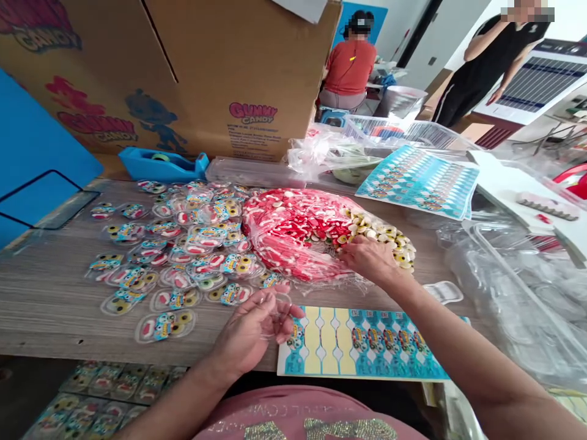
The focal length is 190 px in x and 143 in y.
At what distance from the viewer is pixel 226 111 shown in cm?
43.0

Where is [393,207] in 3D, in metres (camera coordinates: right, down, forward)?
(0.283, -0.046, 0.552)

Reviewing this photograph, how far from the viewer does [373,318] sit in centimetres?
34.4

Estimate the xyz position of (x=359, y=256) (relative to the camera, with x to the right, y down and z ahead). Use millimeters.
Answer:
(120, 87, 352)

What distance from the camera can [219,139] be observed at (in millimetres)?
509

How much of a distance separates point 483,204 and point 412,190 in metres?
0.239

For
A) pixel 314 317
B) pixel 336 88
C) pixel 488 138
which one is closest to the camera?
pixel 314 317

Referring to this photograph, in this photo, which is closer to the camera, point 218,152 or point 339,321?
point 339,321

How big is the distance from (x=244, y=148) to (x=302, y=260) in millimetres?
438

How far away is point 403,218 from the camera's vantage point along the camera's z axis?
55.5 centimetres

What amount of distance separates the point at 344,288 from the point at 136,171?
630 mm

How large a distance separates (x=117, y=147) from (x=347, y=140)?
0.700 m

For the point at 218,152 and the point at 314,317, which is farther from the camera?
the point at 218,152

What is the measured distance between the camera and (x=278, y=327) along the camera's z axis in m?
0.280

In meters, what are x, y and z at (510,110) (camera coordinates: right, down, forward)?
(2.177, -1.450, 1.989)

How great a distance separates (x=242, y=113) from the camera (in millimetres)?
434

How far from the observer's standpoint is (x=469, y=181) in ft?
1.684

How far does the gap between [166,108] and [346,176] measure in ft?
1.620

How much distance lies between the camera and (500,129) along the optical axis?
7.328ft

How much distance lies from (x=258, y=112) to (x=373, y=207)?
1.441 feet

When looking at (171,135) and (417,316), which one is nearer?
(417,316)

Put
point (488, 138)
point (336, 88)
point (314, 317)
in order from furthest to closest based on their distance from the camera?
point (488, 138) → point (336, 88) → point (314, 317)

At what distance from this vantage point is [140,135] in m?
0.516
